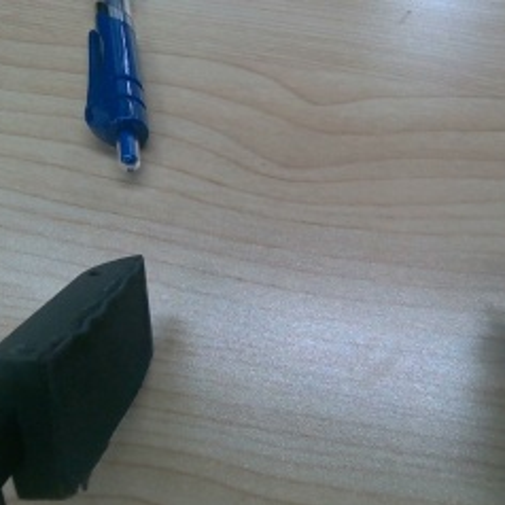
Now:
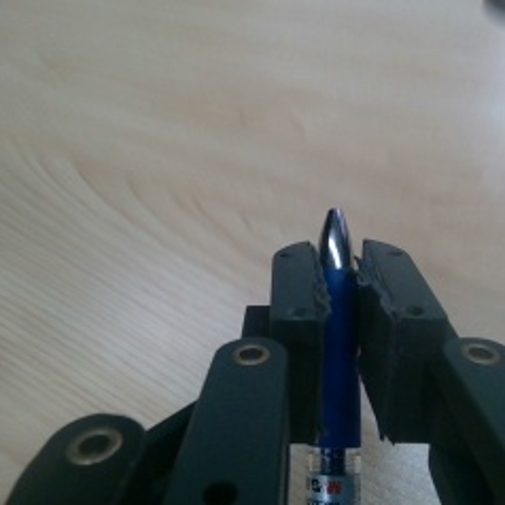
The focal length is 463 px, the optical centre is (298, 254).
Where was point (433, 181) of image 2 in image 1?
out of view
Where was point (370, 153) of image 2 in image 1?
out of view
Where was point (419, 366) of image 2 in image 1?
on the gripper
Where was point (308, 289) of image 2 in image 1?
on the gripper
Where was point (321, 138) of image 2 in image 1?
out of view
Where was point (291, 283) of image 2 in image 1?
on the gripper
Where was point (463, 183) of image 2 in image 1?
out of view
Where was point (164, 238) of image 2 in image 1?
out of view
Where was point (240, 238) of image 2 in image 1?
out of view
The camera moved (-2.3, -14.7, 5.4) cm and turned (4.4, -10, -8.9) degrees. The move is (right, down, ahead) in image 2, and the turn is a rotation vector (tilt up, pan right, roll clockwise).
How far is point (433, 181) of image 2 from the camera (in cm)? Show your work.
Match in image 1: out of view, so can't triangulate
Estimated depth ≈ 17.8 cm
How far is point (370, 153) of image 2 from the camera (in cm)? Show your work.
Match in image 1: out of view, so can't triangulate
Estimated depth ≈ 18.9 cm
